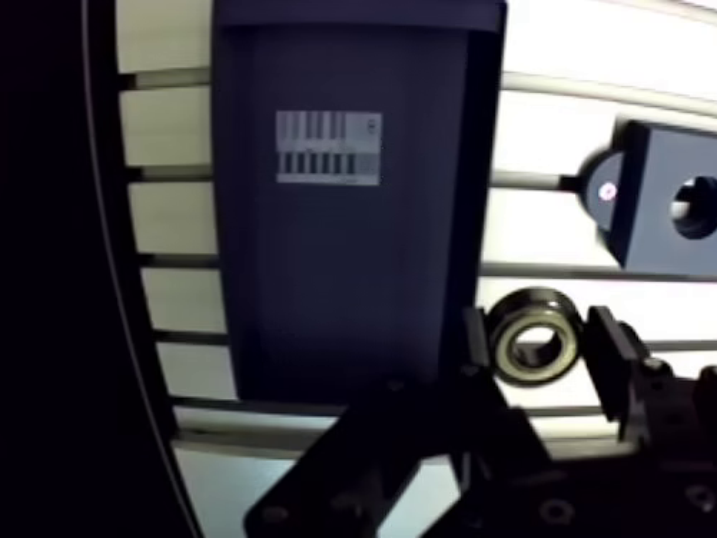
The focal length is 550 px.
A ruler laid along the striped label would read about 5.0cm.
